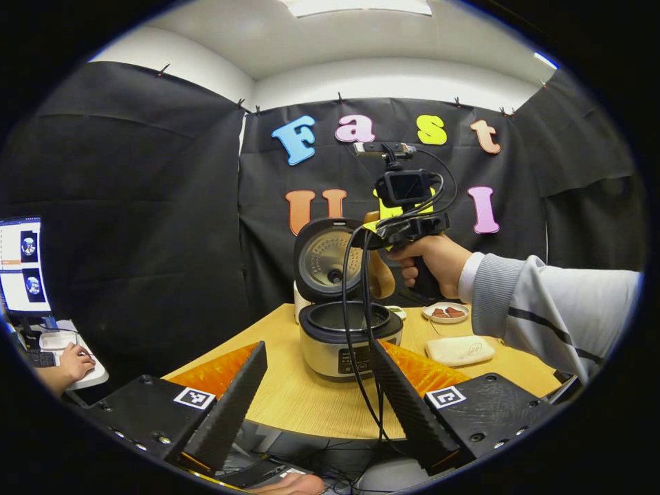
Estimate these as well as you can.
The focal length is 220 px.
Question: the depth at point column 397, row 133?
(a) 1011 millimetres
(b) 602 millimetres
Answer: a

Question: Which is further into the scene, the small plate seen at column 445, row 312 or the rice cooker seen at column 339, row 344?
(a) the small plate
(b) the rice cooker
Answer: a

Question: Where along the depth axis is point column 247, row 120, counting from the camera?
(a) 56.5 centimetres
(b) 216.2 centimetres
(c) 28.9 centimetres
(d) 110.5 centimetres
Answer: d

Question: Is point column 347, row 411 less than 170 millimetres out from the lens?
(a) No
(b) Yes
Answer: a

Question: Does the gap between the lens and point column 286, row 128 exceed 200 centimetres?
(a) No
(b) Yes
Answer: a

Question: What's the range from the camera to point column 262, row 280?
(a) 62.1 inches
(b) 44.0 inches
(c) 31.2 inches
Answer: b

